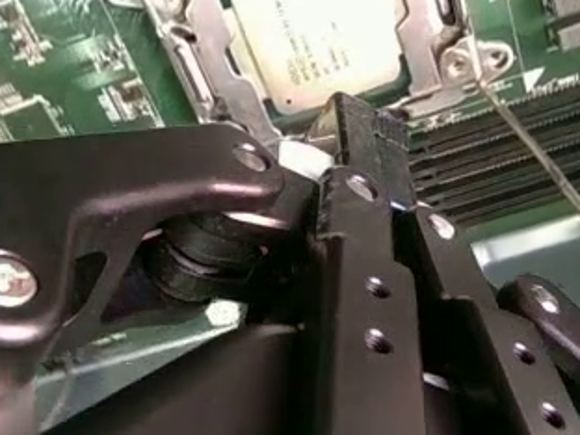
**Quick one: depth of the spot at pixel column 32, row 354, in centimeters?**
7.1 cm

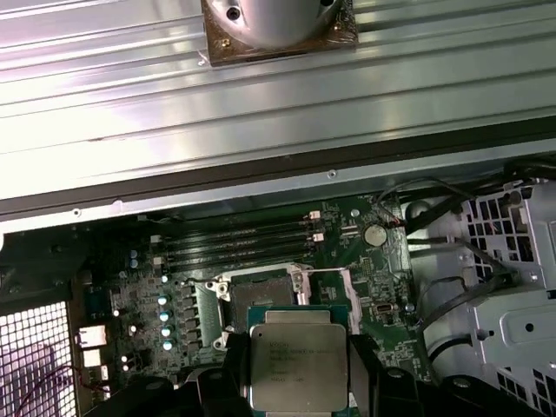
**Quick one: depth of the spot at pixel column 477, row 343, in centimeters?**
24.0 cm

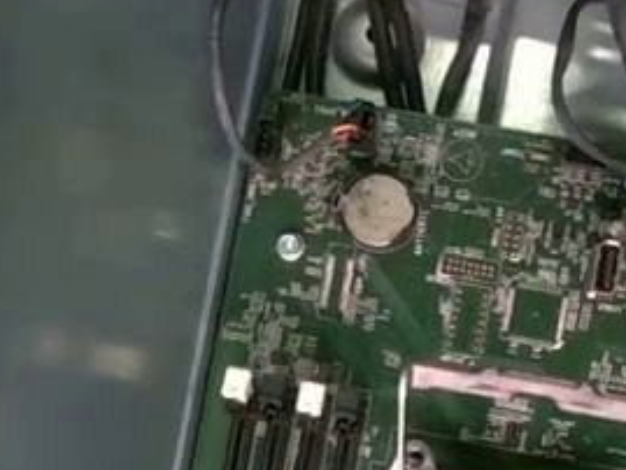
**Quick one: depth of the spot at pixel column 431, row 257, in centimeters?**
26.1 cm

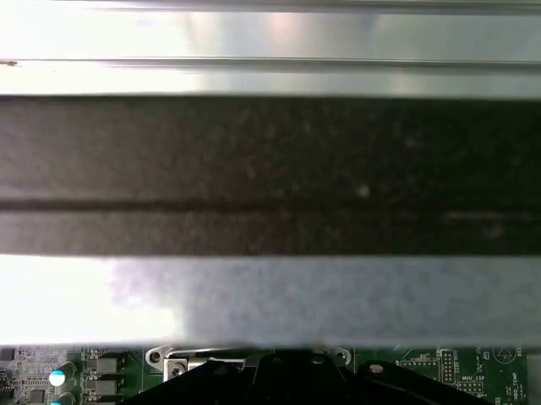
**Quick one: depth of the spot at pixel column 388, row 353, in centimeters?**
16.9 cm

